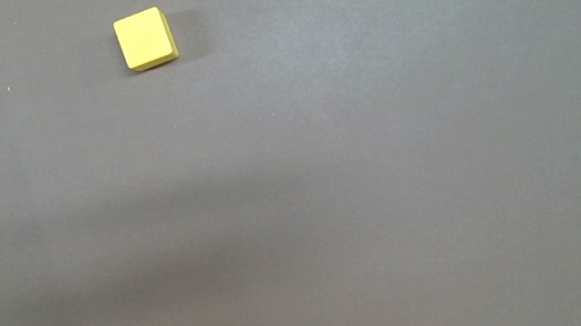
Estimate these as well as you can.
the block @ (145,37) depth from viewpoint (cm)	51.6
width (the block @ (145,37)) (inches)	2.3
